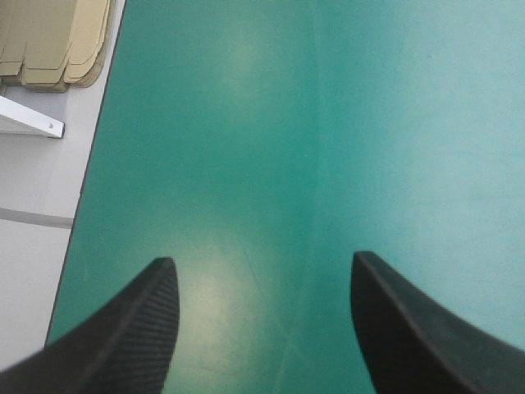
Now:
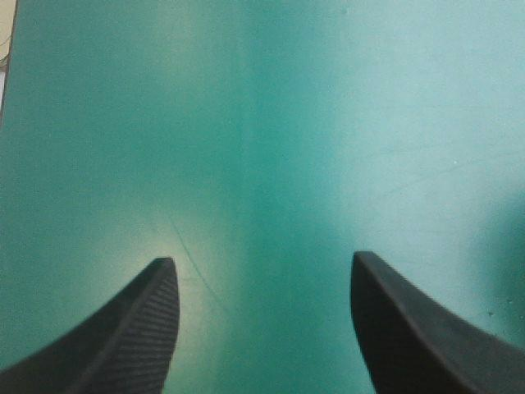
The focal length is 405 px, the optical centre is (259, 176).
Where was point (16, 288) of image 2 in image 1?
[92, 296]
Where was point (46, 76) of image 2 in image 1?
[138, 101]
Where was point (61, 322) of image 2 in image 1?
hidden
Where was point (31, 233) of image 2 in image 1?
[111, 245]
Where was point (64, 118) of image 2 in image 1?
[150, 140]
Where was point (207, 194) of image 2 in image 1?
[278, 223]
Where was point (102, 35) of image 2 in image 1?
[192, 66]
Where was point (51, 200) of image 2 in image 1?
[131, 216]
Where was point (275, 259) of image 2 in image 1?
[343, 296]
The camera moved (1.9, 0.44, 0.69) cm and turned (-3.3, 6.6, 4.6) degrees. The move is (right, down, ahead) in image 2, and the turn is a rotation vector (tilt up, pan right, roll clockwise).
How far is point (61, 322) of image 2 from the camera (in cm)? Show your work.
Same point in image 1: hidden, so can't triangulate
Estimated depth ≈ 28.8 cm
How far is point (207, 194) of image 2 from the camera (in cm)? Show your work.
Same point in image 1: (278, 223)
Lens distortion: small
Corrected for the turn = (278, 223) rotated by (3.3, -6.6, -4.6) degrees = (234, 200)
Disparity in x = 234 − 207 = 27 px
Pixels from centre = 234 − 259 = -25 px
Depth = (focal length × move right − pixels from centre × move ahead) / disparity = (405 × 1.9 − (-25) × 0.69) / 27 = (769.5 − (-17.25)) / 27 = 786.75 / 27 = 29.1 cm
